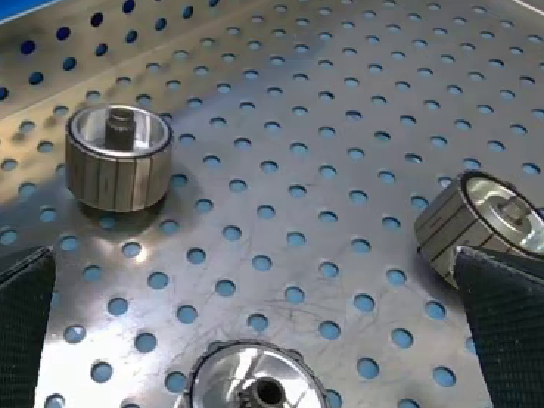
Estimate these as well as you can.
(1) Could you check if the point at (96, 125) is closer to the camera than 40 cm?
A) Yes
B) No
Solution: A)
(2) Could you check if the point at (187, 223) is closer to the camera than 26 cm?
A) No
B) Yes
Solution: B)
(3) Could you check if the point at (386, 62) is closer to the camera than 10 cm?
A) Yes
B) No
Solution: B)
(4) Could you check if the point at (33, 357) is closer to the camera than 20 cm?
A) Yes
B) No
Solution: A)
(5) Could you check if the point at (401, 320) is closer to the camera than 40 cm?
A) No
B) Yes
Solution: B)
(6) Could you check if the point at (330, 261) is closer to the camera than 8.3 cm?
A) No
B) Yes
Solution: A)
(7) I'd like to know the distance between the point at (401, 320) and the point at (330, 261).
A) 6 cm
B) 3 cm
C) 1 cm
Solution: B)
